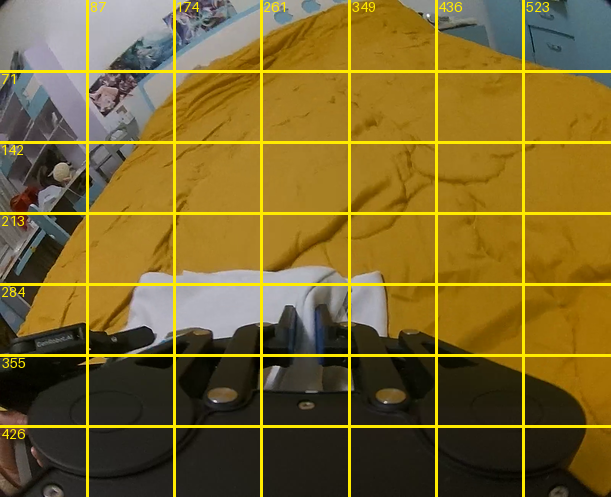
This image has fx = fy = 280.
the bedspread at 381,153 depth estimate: 0.248m
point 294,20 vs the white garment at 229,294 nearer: the white garment at 229,294
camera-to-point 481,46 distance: 0.458m
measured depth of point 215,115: 0.937m
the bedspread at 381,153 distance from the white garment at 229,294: 0.183m
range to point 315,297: 0.132m
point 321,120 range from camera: 0.384m
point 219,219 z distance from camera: 0.323m
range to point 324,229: 0.216m
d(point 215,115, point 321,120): 0.736m
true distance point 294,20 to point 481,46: 1.072m
